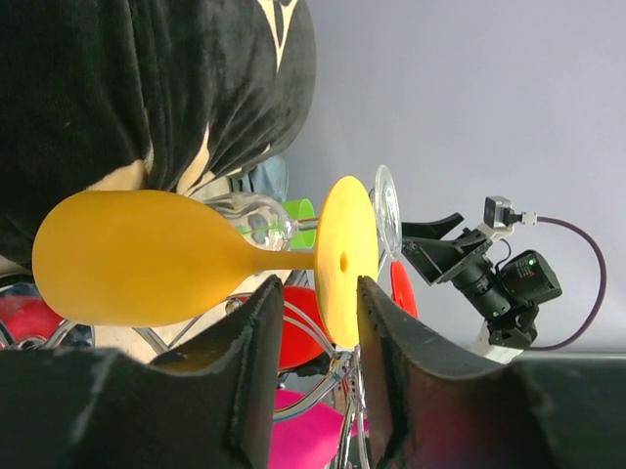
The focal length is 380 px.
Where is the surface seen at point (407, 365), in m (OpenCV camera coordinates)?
(0.015, 0.022, 0.065)

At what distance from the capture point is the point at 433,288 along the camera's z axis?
1.002 m

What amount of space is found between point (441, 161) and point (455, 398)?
884 millimetres

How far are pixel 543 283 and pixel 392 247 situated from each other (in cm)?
35.1

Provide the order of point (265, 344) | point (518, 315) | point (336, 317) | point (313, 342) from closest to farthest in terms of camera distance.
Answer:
point (265, 344) < point (336, 317) < point (313, 342) < point (518, 315)

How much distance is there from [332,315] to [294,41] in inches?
17.46

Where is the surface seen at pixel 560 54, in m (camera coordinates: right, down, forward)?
(0.469, -0.349, 0.729)

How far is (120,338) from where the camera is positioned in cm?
45.6

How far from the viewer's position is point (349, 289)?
0.169m

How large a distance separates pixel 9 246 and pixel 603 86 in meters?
0.958

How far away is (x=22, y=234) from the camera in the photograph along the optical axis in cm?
30.5

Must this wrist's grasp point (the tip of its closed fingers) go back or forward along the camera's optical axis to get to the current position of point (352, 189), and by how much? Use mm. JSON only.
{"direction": "forward", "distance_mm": 23}

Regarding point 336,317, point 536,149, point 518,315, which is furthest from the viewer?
point 536,149

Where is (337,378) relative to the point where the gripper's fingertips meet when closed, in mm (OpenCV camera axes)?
(12, 76, 104)

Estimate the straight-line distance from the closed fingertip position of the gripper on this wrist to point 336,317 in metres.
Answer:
0.016

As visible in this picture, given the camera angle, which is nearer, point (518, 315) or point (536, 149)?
point (518, 315)

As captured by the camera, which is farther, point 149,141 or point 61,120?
point 149,141

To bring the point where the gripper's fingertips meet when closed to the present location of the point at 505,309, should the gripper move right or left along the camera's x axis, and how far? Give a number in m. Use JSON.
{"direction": "right", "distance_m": 0.272}

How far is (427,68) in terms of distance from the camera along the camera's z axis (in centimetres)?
79.6

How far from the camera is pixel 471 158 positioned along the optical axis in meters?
0.848

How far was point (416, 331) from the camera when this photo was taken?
90mm

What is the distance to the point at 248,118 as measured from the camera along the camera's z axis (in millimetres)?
437

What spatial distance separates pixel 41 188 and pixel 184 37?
157 millimetres

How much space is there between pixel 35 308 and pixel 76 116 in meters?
0.200

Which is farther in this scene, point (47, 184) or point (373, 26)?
point (373, 26)

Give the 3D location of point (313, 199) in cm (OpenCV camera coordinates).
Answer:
(-1.2, -9.0, 97.9)

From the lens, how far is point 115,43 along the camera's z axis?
0.852 feet
